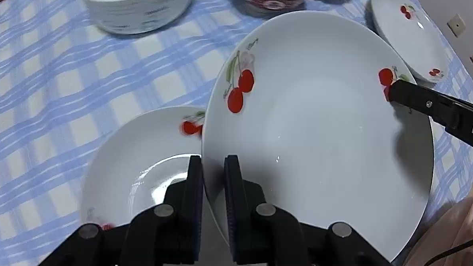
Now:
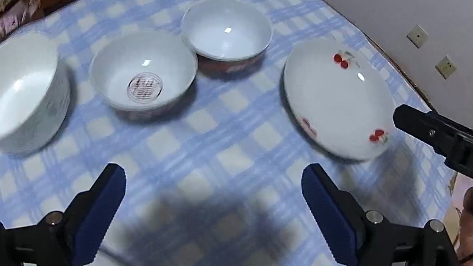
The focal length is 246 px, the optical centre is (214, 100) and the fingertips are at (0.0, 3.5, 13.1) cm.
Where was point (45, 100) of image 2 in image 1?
out of view
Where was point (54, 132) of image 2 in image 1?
[174, 17]
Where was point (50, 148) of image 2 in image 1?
[170, 30]
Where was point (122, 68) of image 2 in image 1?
out of view
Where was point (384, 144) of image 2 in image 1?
[441, 78]
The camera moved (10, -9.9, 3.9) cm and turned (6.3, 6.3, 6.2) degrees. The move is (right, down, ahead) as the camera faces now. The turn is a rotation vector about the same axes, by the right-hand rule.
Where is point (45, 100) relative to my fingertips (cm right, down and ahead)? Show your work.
Match in image 1: out of view, so can't triangulate
Depth ~ 20.2 cm
Right of the camera ~ -16.6 cm
Down from the camera ~ 0.0 cm
From the fingertips = (right, down, depth) - fingertips = (-16.6, 0.0, 20.2) - (0.0, 3.5, 13.1) = (-16.6, -3.5, 7.1) cm
Would closing now pinch that exact spot? no
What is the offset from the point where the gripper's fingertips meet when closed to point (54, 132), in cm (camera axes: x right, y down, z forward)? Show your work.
Match in image 1: (174, 17)
Lens distortion: too large to triangulate
Depth ~ 23.6 cm
Right of the camera ~ -18.2 cm
Down from the camera ~ 3.6 cm
From the fingertips = (right, down, depth) - fingertips = (-18.2, 3.6, 23.6) - (0.0, 3.5, 13.1) = (-18.2, 0.1, 10.5) cm
Would closing now pinch that exact spot? no
